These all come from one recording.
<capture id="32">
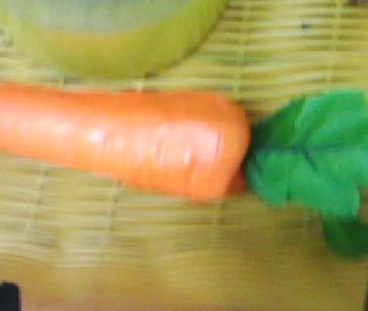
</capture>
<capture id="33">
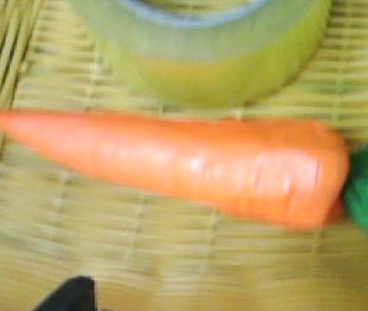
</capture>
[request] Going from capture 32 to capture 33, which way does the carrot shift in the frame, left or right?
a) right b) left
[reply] a) right
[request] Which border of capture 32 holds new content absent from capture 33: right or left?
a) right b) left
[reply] a) right
